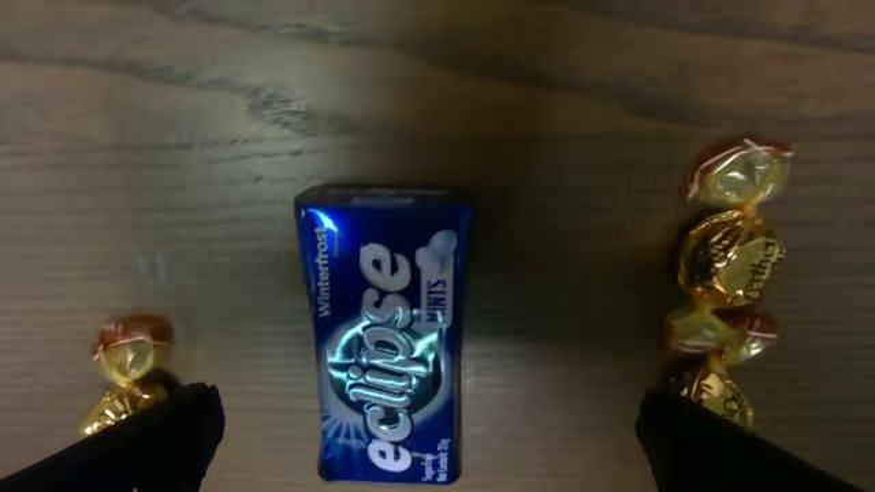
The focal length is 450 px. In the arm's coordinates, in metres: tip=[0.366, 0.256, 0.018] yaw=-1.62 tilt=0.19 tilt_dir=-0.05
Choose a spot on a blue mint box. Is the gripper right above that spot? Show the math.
Blue mint box: at (390, 335)
Spot straight below the gripper: (436, 387)
Gap right in the image ≈ -0.010 m
Gap up in the image ≈ 0.013 m
Image right, in the arm's axes = (cos(yaw), sin(yaw)) = (cos(-1.62), sin(-1.62)) = (-0.049, -0.999)
Image up, in the arm's axes = (-sin(yaw), cos(yaw)) = (0.999, -0.049)
Move = gap right · image right + gap up · image up = -0.010 · (-0.049, -0.999) + 0.013 · (0.999, -0.049) = (0.013, 0.009) m
New position = tip + move = (0.366, 0.256) + (0.013, 0.009) = (0.379, 0.265) m
Distance to move = √(0.013² + 0.009²) = 0.016 m
Lined up (within 0.02 m)? 0.016 < 0.02, so yes
